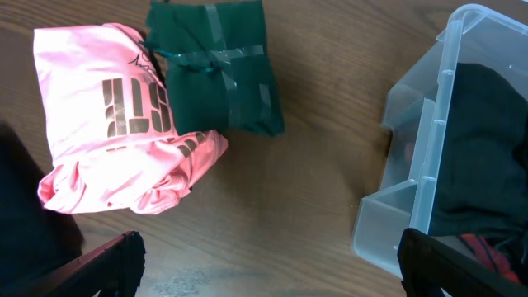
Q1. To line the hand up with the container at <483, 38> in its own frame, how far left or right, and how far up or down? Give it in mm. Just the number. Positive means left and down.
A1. [-222, -55]

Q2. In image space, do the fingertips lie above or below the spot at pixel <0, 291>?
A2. above

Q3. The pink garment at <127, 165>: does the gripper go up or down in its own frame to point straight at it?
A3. down

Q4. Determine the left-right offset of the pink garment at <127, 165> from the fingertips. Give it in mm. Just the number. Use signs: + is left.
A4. +136

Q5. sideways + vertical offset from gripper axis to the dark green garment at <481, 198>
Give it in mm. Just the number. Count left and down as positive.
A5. [-216, +89]

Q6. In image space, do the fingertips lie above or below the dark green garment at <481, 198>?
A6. below

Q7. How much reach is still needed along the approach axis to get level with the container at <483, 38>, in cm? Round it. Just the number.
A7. 22

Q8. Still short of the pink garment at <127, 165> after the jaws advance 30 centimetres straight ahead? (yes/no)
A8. no

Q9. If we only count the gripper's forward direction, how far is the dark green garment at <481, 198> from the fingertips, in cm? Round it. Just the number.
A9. 15

